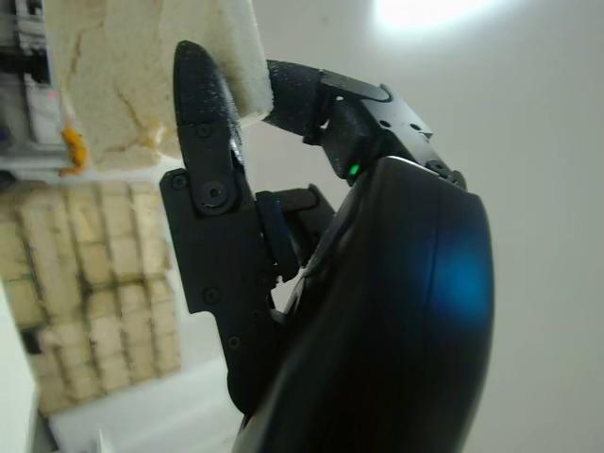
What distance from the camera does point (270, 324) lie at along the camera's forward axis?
0.223 feet

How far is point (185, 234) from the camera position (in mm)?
70

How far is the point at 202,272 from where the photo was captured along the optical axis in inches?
2.71

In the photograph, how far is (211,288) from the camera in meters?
0.069

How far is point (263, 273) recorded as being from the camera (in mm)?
70

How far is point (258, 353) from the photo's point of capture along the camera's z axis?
0.067 m

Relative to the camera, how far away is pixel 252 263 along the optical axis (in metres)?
0.070

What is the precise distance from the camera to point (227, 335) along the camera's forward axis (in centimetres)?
6.8

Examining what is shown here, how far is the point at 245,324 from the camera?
6.8 centimetres
